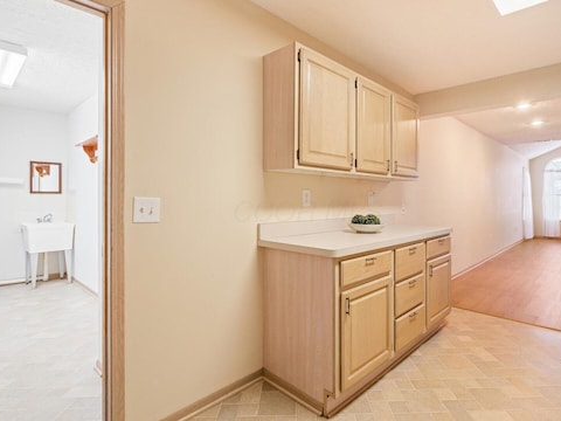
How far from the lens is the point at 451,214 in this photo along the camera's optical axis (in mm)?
4566

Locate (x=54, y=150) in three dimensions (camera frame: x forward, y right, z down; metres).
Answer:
(5.03, -3.31, -0.89)

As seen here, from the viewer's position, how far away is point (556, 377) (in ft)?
6.38

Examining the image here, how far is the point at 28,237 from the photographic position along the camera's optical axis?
444 centimetres

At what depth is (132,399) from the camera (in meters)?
1.56

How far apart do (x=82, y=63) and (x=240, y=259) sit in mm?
2705

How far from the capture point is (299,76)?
1.88 m

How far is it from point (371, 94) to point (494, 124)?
13.0ft

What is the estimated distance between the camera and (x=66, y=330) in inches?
118

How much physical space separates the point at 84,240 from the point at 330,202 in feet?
11.4

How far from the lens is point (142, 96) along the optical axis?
158 centimetres

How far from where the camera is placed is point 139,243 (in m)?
1.58

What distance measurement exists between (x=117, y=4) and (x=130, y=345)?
154 cm

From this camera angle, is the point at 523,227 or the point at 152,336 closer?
the point at 152,336

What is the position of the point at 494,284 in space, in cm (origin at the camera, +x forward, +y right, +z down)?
(415, 295, 102)

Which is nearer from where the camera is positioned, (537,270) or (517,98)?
(517,98)

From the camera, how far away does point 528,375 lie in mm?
1973

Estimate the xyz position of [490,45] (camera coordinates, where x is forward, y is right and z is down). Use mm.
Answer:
(2317, 1610, -1267)

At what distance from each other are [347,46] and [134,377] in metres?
2.57

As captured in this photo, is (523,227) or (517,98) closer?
(517,98)

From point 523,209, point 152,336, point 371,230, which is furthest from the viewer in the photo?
point 523,209

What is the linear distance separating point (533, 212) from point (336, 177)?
395 inches

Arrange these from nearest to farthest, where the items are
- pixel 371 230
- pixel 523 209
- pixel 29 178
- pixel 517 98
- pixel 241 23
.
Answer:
pixel 241 23 < pixel 371 230 < pixel 517 98 < pixel 29 178 < pixel 523 209
